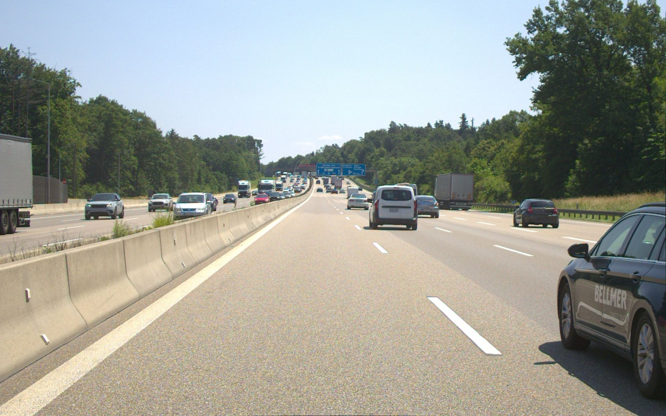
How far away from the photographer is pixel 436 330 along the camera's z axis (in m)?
12.8

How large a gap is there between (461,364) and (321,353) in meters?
1.41

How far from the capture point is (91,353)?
10613mm

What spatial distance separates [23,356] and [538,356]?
15.2ft

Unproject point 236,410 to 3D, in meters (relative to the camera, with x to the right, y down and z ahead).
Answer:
(-0.64, 1.40, 8.06)

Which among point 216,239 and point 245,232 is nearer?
point 216,239

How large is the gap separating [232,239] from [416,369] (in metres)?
20.0

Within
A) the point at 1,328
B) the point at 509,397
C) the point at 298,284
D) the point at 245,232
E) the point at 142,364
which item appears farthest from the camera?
the point at 245,232

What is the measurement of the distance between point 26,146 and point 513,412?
142ft

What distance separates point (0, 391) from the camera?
8.62m

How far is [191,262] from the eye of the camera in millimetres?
20707

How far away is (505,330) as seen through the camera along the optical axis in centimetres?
1296

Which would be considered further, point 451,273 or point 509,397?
point 451,273

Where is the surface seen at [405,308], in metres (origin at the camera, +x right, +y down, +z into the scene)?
(0.96, 1.34, 15.27)

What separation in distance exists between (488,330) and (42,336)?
4956mm

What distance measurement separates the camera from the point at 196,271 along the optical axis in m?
20.8

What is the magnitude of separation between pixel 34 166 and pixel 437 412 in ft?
145

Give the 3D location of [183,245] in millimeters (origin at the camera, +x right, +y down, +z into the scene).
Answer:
(-2567, 730, 20684)

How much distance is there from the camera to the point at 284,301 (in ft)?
52.1

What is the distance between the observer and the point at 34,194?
1973 inches

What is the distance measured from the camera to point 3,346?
30.5 feet

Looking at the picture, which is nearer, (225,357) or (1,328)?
(1,328)

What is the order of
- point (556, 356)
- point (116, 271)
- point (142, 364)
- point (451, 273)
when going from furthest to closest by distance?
point (451, 273)
point (116, 271)
point (556, 356)
point (142, 364)
